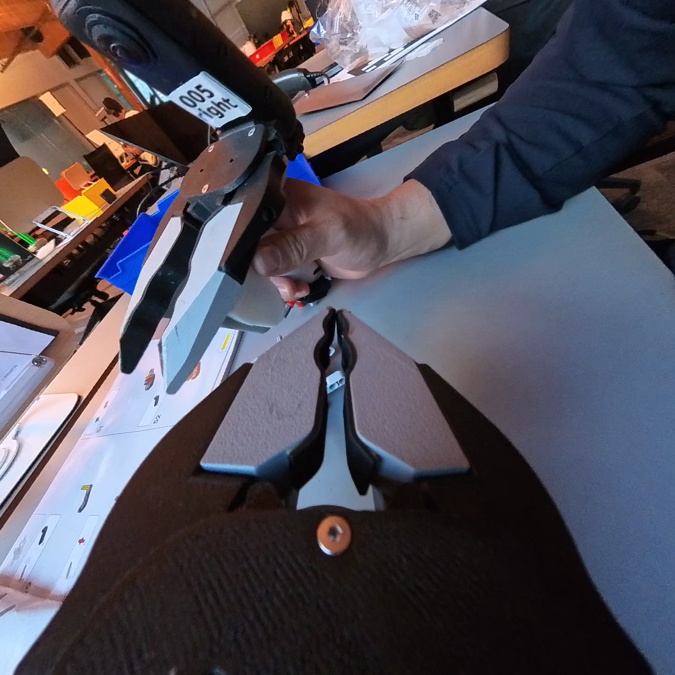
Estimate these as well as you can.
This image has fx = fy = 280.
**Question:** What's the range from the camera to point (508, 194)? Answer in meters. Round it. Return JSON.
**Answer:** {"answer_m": 0.23}

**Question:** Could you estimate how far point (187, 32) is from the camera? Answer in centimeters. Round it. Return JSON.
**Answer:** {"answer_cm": 13}

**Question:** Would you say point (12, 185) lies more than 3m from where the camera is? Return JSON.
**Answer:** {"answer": false}

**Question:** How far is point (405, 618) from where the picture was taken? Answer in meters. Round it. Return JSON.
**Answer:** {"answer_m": 0.04}

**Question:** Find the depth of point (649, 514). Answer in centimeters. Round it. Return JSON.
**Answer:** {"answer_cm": 12}

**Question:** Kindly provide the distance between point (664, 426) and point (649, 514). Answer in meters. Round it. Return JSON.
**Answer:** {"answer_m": 0.04}

